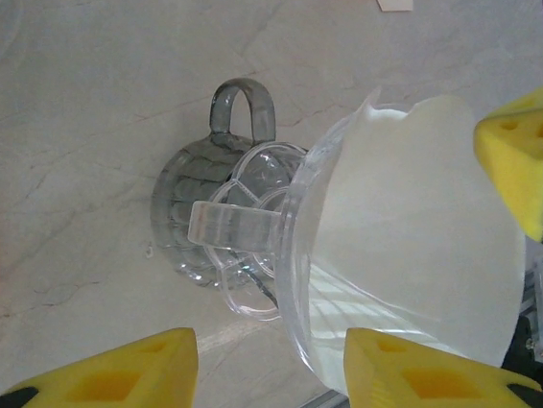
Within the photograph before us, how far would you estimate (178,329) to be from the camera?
3.43 inches

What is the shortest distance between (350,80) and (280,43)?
0.078m

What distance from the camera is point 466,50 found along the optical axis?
17.26 inches

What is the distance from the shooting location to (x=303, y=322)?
11.1cm

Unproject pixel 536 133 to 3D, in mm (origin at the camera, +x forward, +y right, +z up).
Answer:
(110, 77, 20)

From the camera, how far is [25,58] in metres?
0.224

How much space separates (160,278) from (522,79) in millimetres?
520

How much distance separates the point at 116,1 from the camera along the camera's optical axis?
250mm

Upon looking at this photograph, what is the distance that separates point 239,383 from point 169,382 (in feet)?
0.809

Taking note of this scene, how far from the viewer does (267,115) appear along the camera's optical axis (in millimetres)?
210

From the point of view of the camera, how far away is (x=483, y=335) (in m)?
0.147

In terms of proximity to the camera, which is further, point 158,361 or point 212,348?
point 212,348

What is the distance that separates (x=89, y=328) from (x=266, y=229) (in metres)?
0.183

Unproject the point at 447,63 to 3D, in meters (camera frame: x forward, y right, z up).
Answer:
(0.420, 0.197, 0.157)

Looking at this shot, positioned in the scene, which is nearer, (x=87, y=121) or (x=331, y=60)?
(x=87, y=121)

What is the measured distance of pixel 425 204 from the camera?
0.148m

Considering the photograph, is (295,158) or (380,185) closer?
(380,185)

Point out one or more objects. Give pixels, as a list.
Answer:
- clear plastic dripper [297, 262]
- white paper coffee filter [417, 233]
- grey glass server [192, 190]
